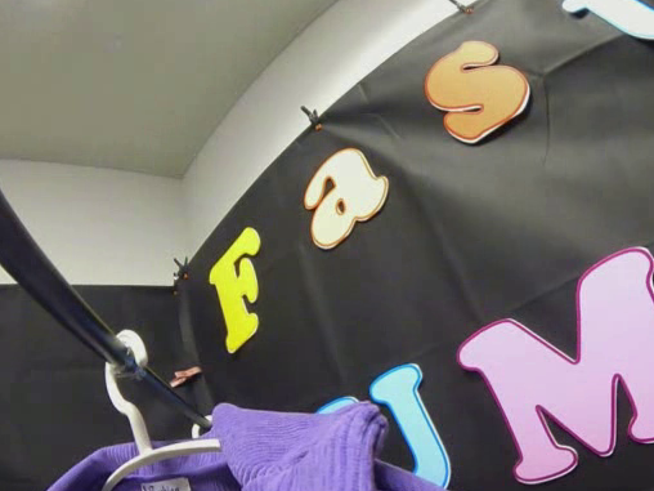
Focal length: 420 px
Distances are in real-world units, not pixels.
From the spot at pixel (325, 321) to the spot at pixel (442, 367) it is 306 millimeters.
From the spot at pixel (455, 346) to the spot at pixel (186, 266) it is 1118 millimeters.
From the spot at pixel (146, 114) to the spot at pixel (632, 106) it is 2318 millimeters.
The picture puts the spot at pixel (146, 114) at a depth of 2119 millimeters.
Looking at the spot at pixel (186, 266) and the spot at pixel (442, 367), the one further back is the spot at pixel (186, 266).
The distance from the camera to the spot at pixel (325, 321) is 848 millimeters.
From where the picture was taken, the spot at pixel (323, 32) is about 1810 millimeters away.
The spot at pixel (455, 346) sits 604 millimeters from the camera.
